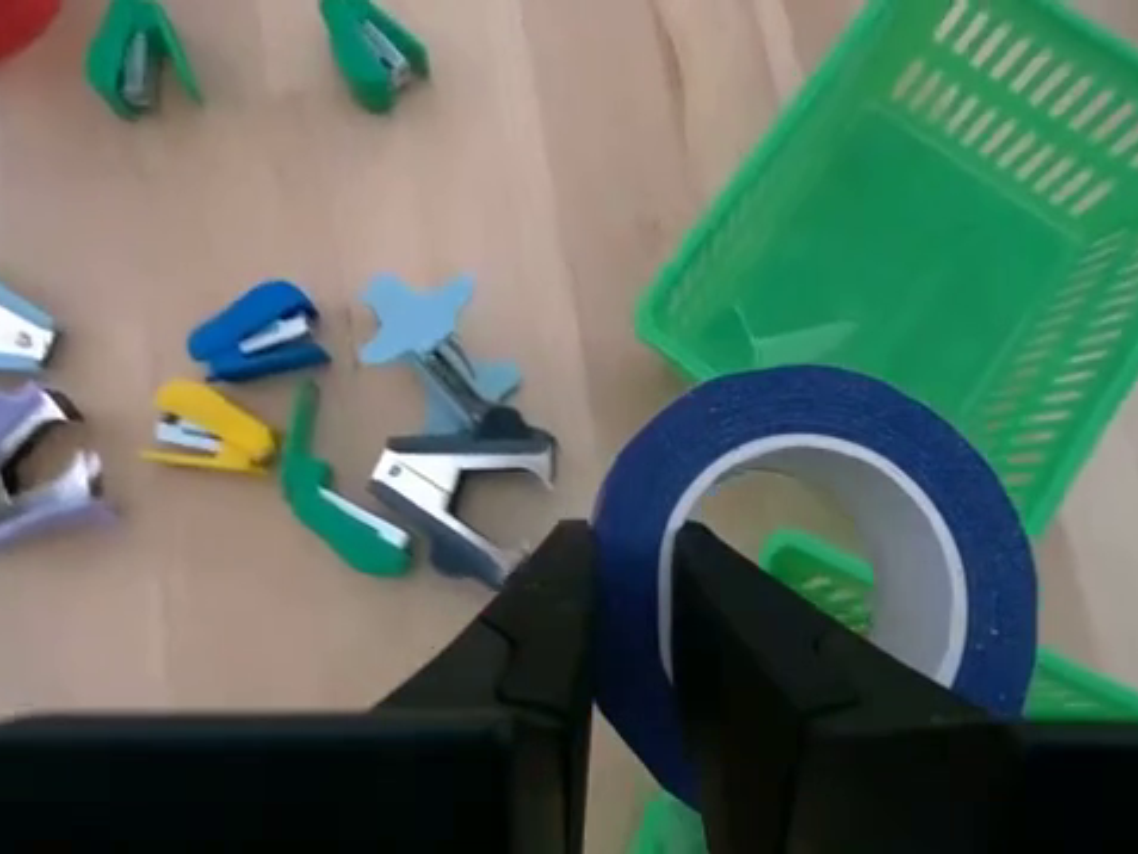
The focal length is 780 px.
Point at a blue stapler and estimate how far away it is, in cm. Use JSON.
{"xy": [251, 344], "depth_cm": 23.8}
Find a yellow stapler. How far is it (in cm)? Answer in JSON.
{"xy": [215, 437], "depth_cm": 23.0}
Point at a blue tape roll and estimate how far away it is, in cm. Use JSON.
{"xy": [819, 425], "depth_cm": 11.3}
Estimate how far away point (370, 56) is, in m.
0.255
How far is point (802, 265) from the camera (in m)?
0.258
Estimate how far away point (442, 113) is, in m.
0.269
